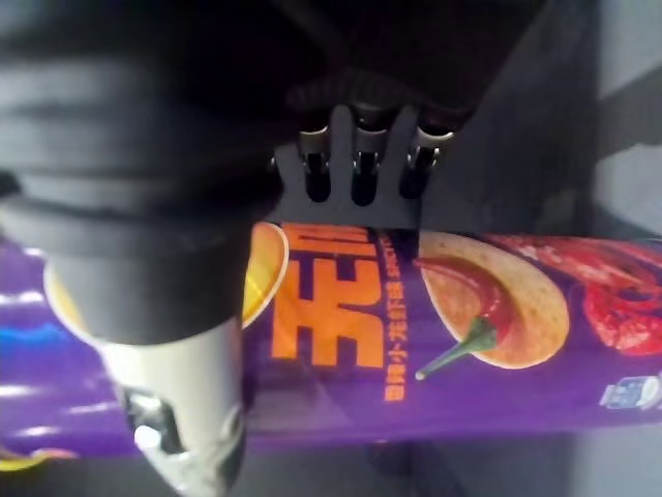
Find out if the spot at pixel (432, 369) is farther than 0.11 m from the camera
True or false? False
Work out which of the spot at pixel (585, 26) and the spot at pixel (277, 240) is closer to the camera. The spot at pixel (277, 240) is nearer the lens.
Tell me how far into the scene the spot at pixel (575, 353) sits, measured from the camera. Depth: 0.080 m.
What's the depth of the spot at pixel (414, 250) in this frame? Approximately 0.098 m.
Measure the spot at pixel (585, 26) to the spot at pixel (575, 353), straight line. Estimated: 0.162 m.
